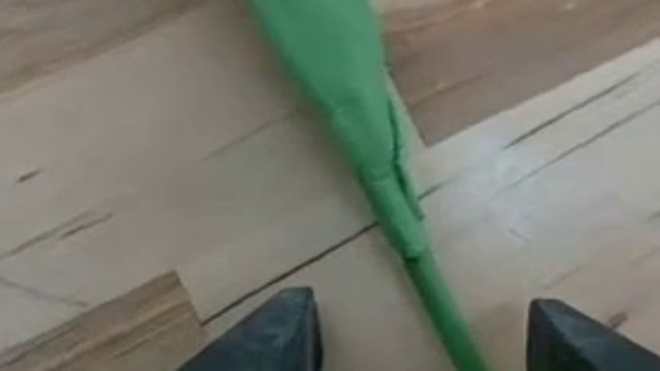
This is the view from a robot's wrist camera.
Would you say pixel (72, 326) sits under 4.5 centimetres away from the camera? no
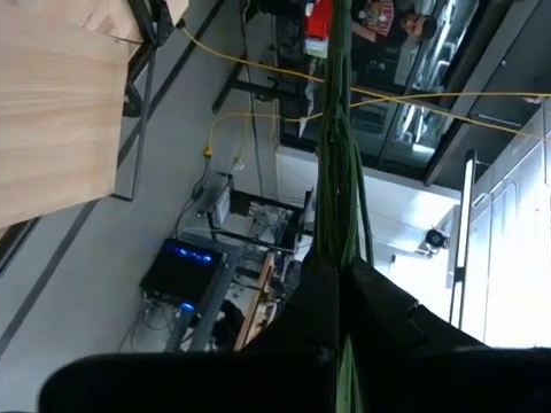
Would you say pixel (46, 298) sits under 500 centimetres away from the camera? yes
